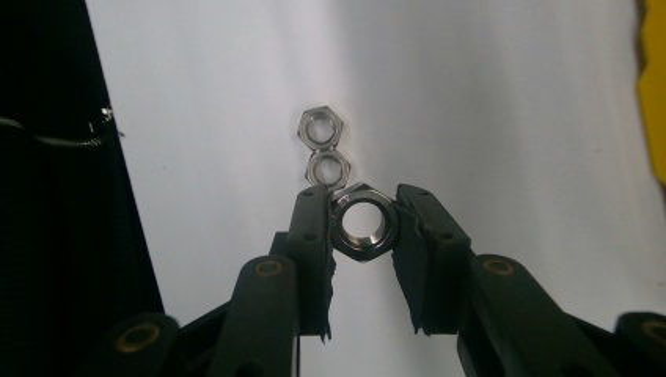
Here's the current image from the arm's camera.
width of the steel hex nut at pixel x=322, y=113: 0.022 metres
